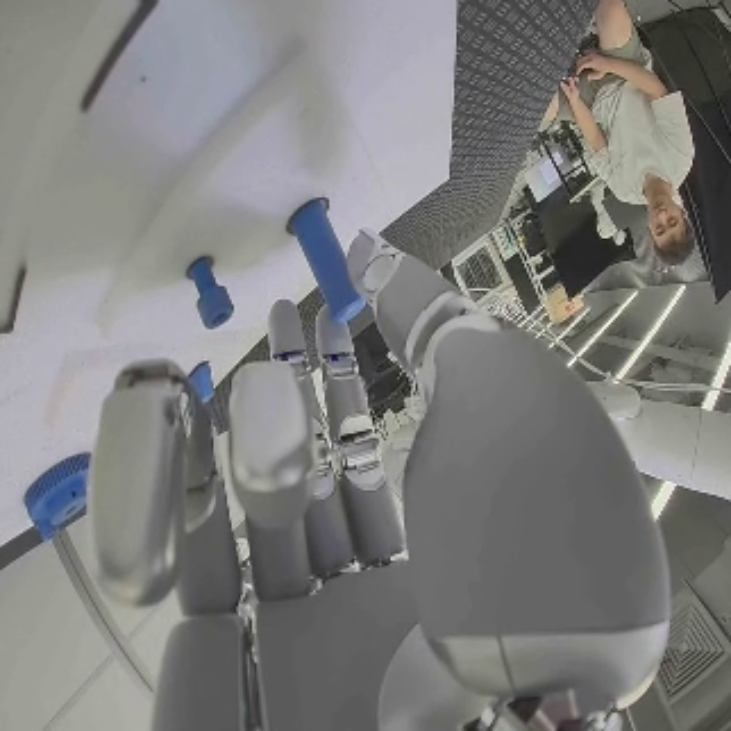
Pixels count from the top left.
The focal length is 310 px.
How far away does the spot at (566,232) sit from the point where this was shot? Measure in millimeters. 2253 millimeters
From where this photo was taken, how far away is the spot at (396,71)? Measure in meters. 0.09 meters
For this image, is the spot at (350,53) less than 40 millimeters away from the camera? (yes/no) no
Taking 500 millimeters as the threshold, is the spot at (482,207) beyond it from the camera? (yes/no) no
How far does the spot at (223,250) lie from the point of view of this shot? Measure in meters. 0.12 meters
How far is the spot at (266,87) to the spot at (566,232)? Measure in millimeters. 2963 millimeters
